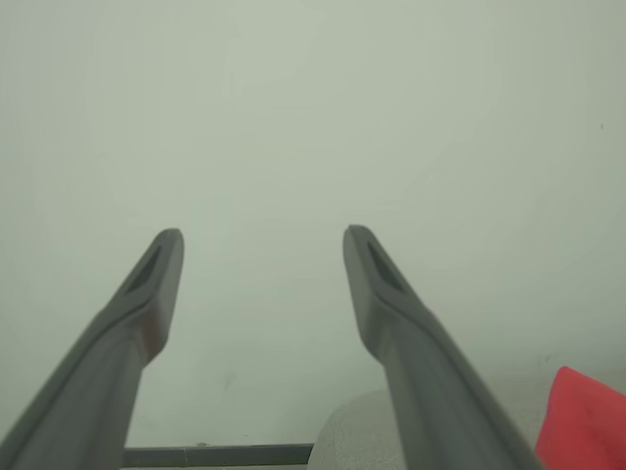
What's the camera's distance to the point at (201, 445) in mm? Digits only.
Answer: 814
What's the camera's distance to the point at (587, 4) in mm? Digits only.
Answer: 604
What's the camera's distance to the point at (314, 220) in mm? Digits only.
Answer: 685
